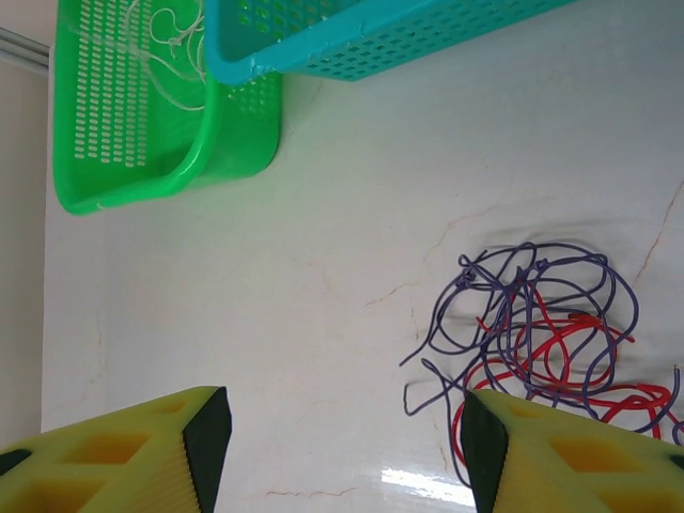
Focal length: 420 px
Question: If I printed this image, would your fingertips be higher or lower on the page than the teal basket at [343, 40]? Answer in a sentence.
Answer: The fingertips are lower in the image.

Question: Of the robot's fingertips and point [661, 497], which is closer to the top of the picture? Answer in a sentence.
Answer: The robot's fingertips are closer to the top edge than point [661, 497].

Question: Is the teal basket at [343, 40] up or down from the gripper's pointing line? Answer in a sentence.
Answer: Go up.

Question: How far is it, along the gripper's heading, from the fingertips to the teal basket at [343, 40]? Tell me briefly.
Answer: Around 6.1 inches forward.

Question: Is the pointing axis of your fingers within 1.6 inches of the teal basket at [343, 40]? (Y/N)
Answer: N

